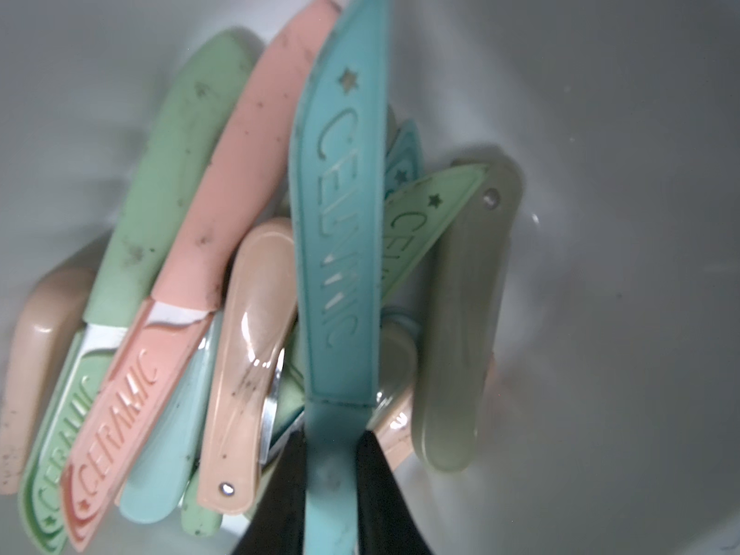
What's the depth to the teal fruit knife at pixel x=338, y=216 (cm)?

Around 6.6 centimetres

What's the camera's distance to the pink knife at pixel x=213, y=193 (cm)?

Around 7.7 centimetres

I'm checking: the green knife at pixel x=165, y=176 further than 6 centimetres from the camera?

Yes

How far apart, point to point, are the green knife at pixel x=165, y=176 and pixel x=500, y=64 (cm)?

Around 9.6 centimetres

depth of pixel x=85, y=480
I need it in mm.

Around 85 millimetres

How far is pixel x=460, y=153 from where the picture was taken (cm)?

Around 9.6 centimetres

